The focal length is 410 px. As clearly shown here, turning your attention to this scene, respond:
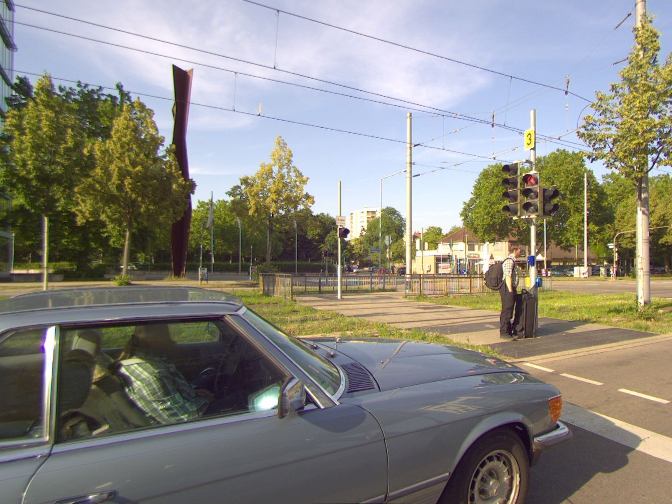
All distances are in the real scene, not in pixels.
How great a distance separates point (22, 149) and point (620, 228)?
60.2 meters

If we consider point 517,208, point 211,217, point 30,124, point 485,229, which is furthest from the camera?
point 211,217

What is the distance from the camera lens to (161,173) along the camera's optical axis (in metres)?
28.0

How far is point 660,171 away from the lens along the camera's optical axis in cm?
6795

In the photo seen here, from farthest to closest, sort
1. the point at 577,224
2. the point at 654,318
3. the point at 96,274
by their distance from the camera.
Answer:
the point at 577,224 > the point at 96,274 > the point at 654,318

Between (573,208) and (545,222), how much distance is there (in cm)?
429

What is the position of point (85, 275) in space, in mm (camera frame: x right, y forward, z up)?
(-19616, 33826, -1800)

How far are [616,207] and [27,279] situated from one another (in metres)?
62.7

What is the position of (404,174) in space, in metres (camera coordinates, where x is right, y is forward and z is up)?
(3.61, 21.56, 3.93)

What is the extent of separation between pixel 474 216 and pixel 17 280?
4707cm

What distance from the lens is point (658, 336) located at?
7361 millimetres

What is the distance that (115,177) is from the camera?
24.8 metres

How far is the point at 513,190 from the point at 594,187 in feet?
191

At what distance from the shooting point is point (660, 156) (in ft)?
30.1

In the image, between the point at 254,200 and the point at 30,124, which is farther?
the point at 254,200

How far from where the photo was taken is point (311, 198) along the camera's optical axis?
32236 millimetres

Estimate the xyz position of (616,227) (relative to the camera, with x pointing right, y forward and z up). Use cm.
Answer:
(3651, 5164, 310)

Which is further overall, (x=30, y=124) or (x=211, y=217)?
(x=211, y=217)

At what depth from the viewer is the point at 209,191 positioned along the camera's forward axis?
5265cm

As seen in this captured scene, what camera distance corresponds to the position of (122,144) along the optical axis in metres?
26.0

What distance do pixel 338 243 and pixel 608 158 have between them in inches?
2649

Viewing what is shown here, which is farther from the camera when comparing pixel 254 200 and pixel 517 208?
pixel 254 200

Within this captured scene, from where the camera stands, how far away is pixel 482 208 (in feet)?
171
